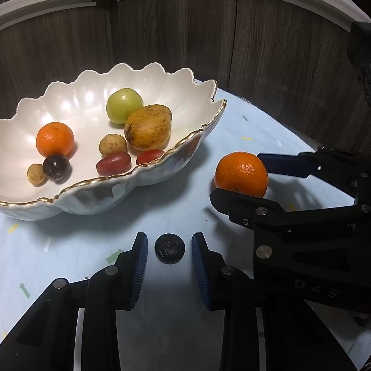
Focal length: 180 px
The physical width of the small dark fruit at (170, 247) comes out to 2.1 centimeters.
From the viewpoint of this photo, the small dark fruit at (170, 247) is 11.4 centimeters away.
